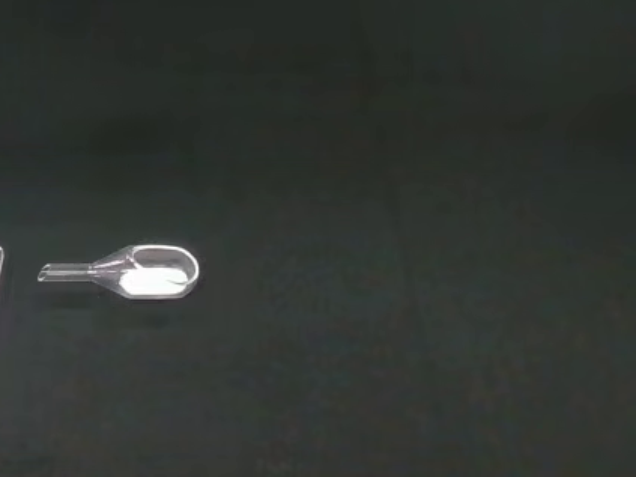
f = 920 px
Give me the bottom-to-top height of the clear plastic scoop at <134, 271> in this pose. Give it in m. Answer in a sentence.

The clear plastic scoop at <134, 271> stands 0.017 m high.

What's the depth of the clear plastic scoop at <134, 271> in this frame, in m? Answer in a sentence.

The picture puts the clear plastic scoop at <134, 271> at a depth of 0.623 m.

